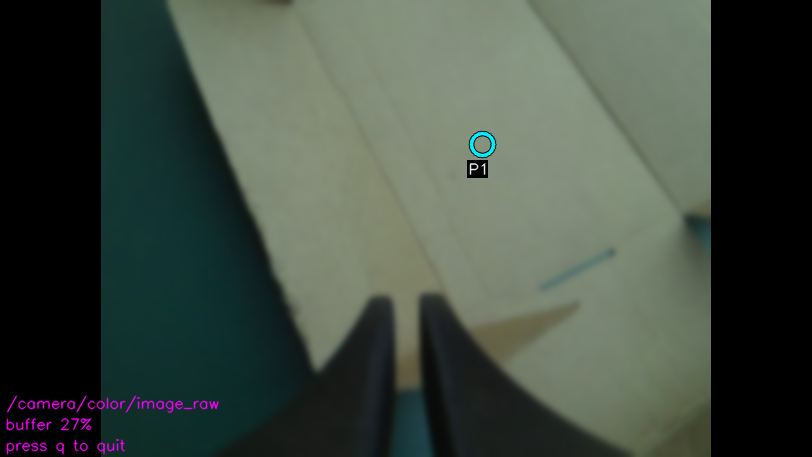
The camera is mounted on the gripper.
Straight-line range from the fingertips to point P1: 23.6 centimeters.
